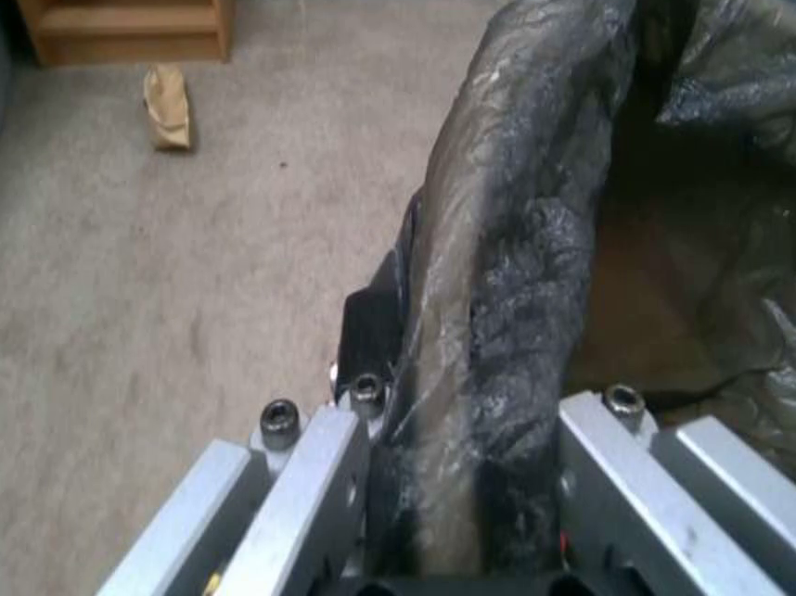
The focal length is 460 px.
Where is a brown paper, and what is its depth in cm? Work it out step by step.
Location: (163, 80)
Edges: (146, 110), (187, 104)
Apparent size = sqrt((187 - 146)**2 + (110 - 104)**2) = 41 px
Real size ~ 7.9 cm
Distance from the camera = focal length * real size / apparent size = 460 * 7.9 / 41 = 88.6 cm
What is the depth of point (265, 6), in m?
1.342
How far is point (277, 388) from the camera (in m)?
0.636
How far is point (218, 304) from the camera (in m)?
0.718
